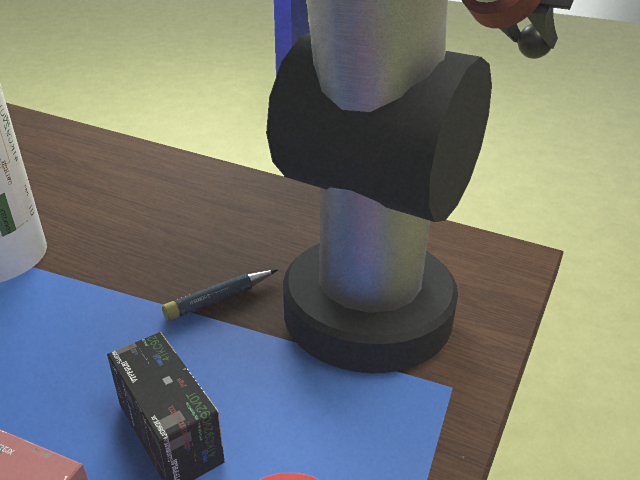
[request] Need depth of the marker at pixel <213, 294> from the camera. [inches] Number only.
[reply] 18.4
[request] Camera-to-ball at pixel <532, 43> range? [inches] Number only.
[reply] 26.7
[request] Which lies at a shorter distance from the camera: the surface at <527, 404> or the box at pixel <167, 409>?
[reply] box at pixel <167, 409>
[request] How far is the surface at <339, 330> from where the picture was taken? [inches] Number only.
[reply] 15.8
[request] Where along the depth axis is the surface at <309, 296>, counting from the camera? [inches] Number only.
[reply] 16.9
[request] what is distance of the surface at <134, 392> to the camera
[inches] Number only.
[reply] 13.3
